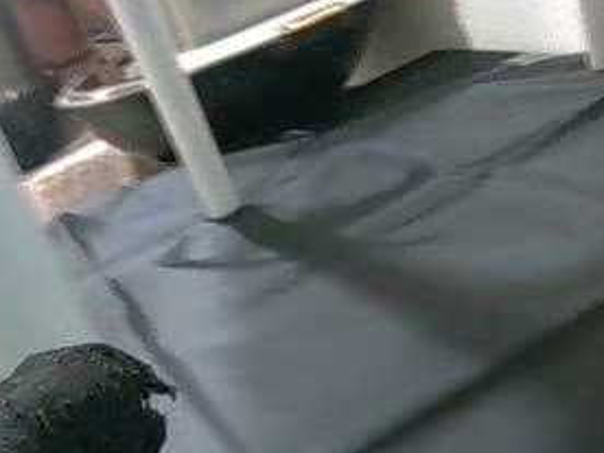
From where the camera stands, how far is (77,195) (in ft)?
4.020

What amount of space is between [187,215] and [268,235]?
0.142 meters

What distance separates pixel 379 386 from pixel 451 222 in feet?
0.605

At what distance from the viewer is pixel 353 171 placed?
2.397ft

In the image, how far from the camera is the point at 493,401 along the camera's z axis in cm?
36.3

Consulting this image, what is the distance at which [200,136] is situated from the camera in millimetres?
711

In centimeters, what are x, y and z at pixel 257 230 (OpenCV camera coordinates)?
(-3.5, 0.4, 67.6)

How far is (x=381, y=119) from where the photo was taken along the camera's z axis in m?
0.857

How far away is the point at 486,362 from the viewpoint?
15.50 inches

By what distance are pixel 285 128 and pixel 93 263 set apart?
0.926ft

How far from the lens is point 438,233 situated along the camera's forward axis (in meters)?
0.552

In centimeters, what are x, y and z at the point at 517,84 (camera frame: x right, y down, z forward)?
(18.9, -12.5, 80.5)

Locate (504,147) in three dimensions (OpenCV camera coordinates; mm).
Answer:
(146, -57, 661)

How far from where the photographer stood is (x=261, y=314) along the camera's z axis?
1.753ft

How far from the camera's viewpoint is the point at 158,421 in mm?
106

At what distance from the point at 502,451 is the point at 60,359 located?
263 mm

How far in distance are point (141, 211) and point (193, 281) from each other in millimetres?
236
